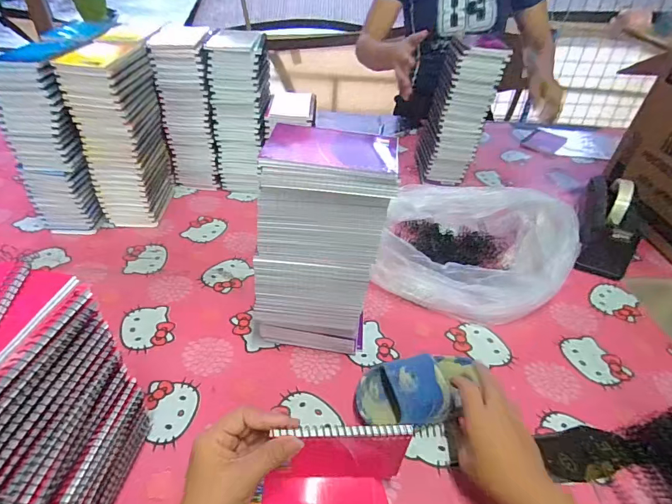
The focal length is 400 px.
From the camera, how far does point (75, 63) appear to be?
0.554 meters

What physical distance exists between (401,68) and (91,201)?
0.702 metres

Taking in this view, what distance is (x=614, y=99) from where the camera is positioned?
904 mm

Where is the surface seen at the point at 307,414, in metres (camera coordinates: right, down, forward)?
(-0.035, 0.199, 0.476)

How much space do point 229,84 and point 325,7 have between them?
1162 millimetres

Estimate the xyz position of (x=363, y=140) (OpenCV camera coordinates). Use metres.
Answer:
(0.027, -0.116, 0.423)

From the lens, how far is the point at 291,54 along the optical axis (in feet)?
5.639

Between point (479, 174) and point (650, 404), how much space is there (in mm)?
610

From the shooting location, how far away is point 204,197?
2.720 feet

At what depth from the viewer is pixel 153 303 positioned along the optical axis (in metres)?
0.595

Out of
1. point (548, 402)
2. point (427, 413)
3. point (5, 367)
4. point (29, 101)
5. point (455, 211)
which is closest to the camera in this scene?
point (5, 367)

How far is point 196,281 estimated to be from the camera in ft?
2.101

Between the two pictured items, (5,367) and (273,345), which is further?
(273,345)

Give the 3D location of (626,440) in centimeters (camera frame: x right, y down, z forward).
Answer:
(33.7, 22.1, 48.1)

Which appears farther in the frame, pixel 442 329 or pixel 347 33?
pixel 347 33

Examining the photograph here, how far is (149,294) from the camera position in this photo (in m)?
0.608

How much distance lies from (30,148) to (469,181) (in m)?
0.894

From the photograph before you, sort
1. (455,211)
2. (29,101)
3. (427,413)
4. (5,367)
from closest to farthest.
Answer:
(5,367)
(427,413)
(29,101)
(455,211)

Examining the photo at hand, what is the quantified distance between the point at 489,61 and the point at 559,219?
34.1cm

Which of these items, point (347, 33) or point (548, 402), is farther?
point (347, 33)

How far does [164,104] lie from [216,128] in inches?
3.98

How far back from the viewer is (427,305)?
0.627 meters

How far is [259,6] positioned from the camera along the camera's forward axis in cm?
161.6
